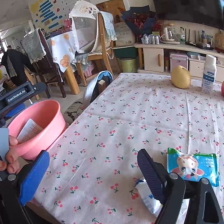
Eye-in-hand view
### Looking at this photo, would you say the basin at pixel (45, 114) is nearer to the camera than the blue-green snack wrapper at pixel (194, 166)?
no

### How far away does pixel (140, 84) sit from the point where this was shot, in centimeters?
Pixel (140, 84) sits about 45.0 cm away.

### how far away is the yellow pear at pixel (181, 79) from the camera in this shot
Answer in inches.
14.4 in or so.

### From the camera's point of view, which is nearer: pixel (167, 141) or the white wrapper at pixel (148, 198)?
Pretty sure it's the white wrapper at pixel (148, 198).

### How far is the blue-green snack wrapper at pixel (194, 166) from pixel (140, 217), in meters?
Best guess: 0.120 m.

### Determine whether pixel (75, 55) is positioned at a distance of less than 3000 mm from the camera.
yes

